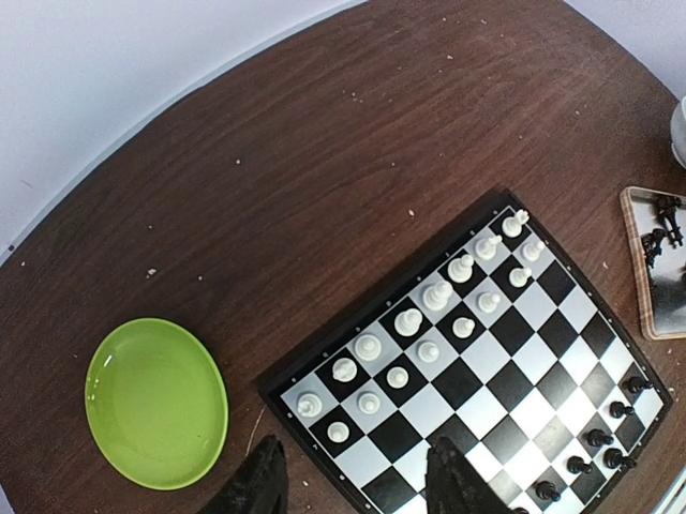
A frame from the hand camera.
extra camera distance the spot at pixel (250, 79) compared to the spot at pixel (578, 210) ... 0.056 metres.
real distance the spot at pixel (578, 210) to the spot at pixel (411, 243) ... 0.185 metres.
the spot at pixel (45, 321)-the spot at pixel (212, 481) closer to camera ... The spot at pixel (212, 481).
